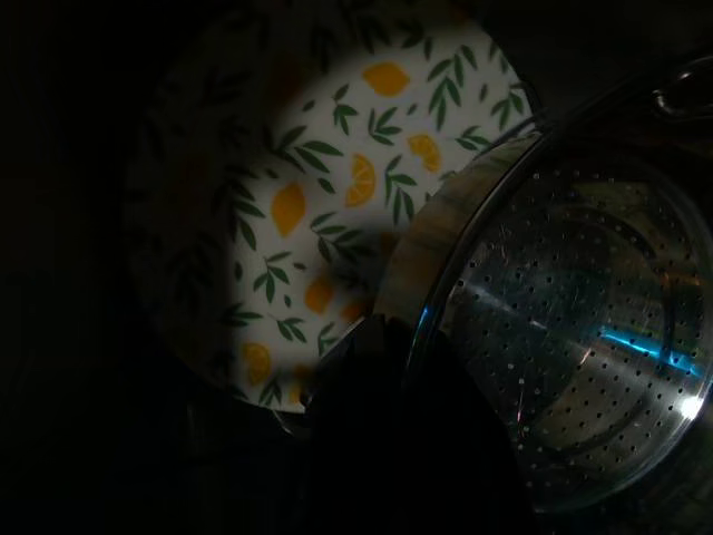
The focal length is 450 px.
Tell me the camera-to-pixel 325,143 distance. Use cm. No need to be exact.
roughly 19 cm
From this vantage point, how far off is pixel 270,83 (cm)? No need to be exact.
roughly 18 cm
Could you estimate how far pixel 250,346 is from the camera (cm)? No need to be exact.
roughly 21 cm
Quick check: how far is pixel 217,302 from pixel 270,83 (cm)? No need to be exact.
roughly 9 cm
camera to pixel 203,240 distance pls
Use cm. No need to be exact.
roughly 19 cm
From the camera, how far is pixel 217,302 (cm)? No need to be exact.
roughly 20 cm
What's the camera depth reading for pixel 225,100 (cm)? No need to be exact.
roughly 17 cm
